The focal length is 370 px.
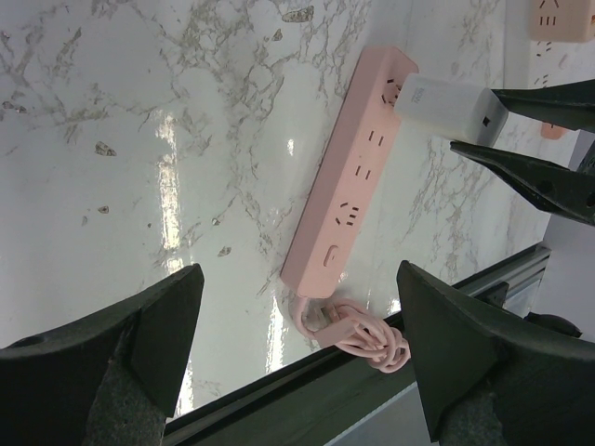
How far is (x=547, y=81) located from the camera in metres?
0.411

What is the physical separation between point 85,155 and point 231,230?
4.08 inches

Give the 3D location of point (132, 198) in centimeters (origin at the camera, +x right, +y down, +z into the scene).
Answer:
(-10.0, -1.5, 21.2)

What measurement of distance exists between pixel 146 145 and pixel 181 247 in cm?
7.0

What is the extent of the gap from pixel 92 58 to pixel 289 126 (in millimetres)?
127

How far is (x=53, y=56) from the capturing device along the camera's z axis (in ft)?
0.551

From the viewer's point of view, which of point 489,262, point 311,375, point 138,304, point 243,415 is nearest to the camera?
point 138,304

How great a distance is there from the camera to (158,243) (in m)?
0.231

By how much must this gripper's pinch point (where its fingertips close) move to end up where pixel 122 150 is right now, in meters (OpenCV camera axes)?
(-0.098, -0.059, 0.050)

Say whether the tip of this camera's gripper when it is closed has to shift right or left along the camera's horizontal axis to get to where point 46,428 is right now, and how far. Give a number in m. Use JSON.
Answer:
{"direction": "left", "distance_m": 0.043}

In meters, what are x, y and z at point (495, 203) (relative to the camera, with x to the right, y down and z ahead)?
(0.278, -0.030, 0.521)

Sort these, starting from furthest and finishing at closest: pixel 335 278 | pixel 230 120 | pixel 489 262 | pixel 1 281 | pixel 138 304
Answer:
1. pixel 489 262
2. pixel 335 278
3. pixel 230 120
4. pixel 1 281
5. pixel 138 304

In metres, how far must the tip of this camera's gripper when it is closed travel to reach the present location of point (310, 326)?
0.208

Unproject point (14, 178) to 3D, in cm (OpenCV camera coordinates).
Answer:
(-14.0, -2.2, 17.4)

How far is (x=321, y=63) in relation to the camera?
0.260 metres

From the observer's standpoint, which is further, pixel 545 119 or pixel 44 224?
pixel 545 119

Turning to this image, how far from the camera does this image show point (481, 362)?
0.078 m

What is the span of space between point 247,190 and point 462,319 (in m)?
0.194

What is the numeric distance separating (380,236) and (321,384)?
0.173 meters

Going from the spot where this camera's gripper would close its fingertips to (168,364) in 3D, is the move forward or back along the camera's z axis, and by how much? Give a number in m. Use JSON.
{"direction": "back", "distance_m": 0.039}

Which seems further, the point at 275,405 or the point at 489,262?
the point at 489,262

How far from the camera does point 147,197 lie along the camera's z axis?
217mm

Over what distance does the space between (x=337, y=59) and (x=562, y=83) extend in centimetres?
44.0

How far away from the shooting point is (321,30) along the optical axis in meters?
0.250

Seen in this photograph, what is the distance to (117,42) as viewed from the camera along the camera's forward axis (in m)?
0.181

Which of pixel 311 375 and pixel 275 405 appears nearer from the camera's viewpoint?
pixel 275 405

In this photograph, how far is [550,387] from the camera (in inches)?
2.21
